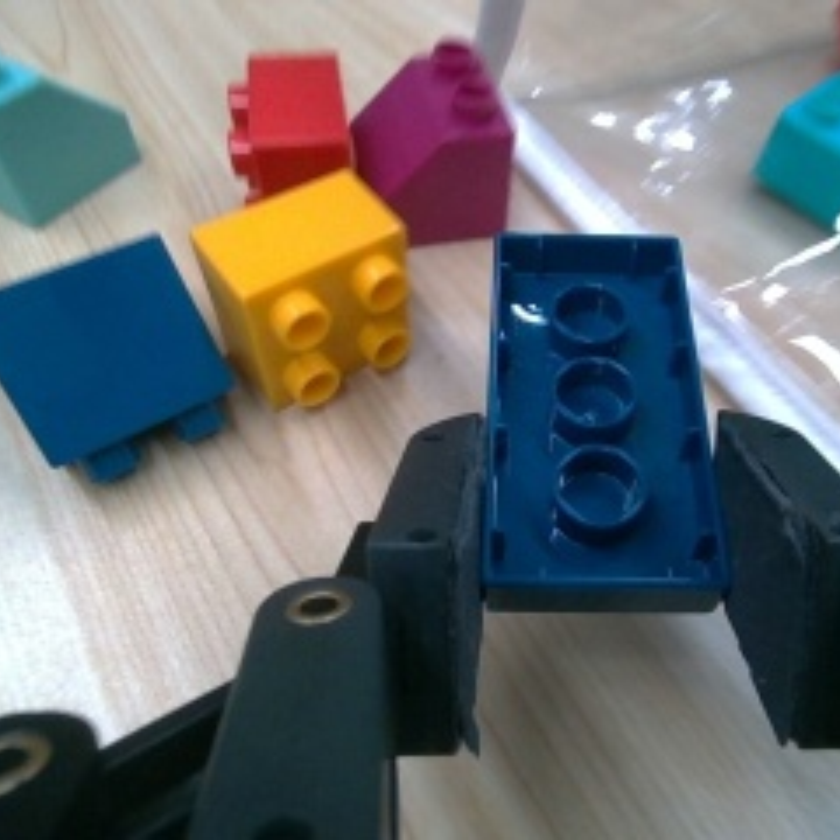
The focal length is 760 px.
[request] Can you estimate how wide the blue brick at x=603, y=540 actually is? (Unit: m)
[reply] 0.027 m
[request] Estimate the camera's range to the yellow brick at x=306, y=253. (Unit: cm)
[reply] 12.8 cm
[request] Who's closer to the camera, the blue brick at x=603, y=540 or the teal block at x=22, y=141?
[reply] the blue brick
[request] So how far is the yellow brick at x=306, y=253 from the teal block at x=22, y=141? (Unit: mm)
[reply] 77 mm
